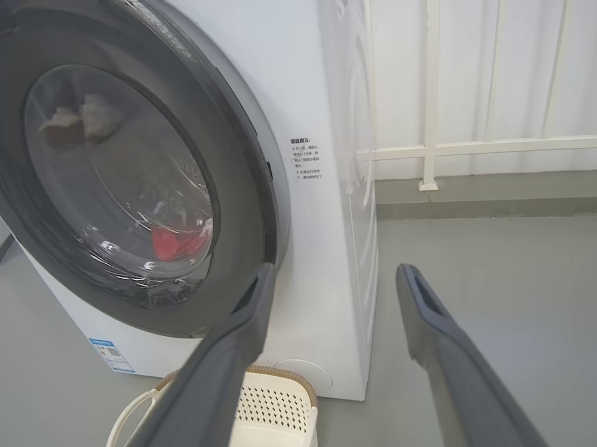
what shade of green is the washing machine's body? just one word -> white
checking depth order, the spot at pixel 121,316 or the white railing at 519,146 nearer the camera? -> spot at pixel 121,316
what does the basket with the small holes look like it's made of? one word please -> plastic
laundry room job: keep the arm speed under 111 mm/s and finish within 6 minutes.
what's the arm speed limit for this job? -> under 111 mm/s
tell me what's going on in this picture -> a front-loading washing machine stands on a gray floor with its round door facing the camera, and something red shows in the door. a basket with small holes sits in front of it, between the open gripper fingers and the machine. there's a railing along the wall on the right.
